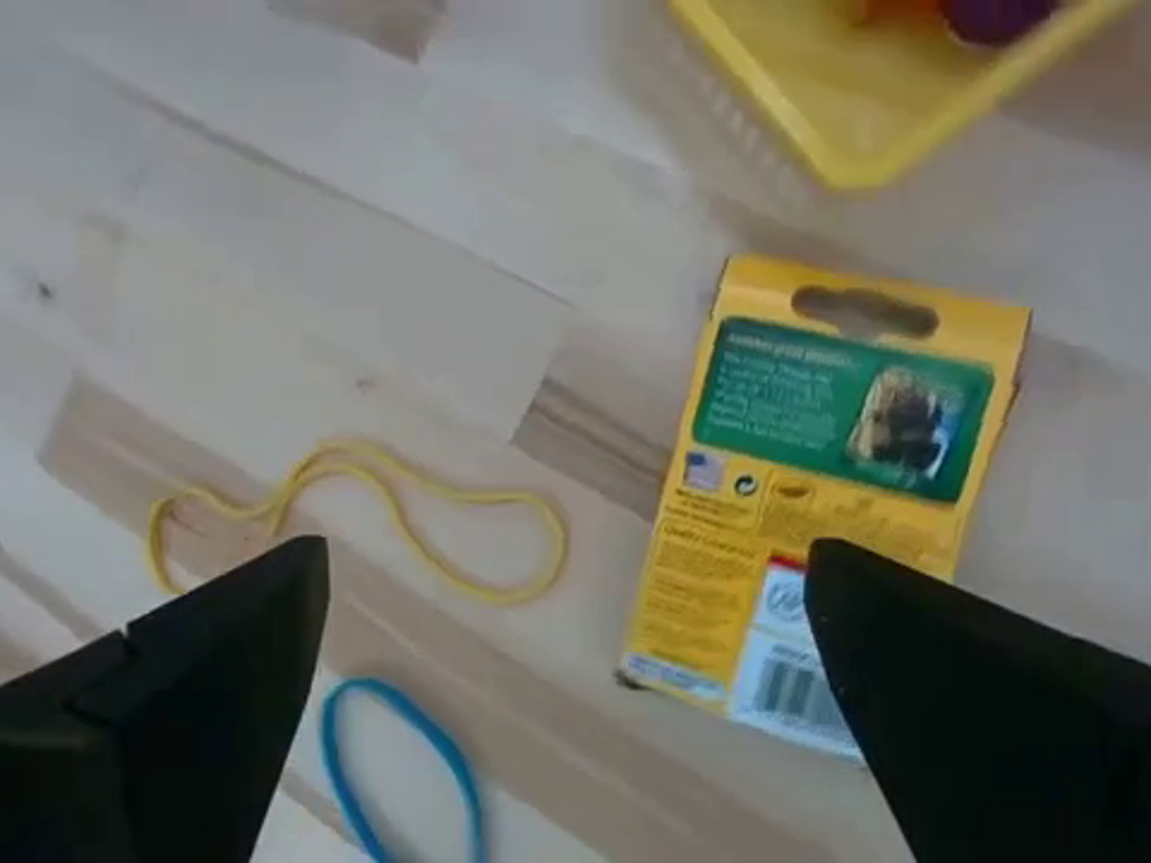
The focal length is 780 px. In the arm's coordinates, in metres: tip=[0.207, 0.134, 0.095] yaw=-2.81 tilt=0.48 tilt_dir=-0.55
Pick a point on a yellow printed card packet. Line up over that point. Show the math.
Yellow printed card packet: at (854, 384)
Where the gripper would land: (652, 507)
Offset right in the image ~ 0.048 m
Offset up in the image ~ 0.031 m
Image right, in the arm's axes = (cos(yaw), sin(yaw)) = (cos(-2.81), sin(-2.81)) = (-0.946, -0.326)
Image up, in the arm's axes = (-sin(yaw), cos(yaw)) = (0.326, -0.946)
Move = offset right * image right + offset up * image up = 0.048 * (-0.946, -0.326) + 0.031 * (0.326, -0.946) = (-0.035, -0.045) m
Target = tip + move = (0.207, 0.134) + (-0.035, -0.045) = (0.172, 0.089) m
Length of the move = sqrt((-0.035)**2 + (-0.045)**2) = 0.057 m
Lined up to begin with (within 0.02 m)? 0.057 >= 0.02, so no
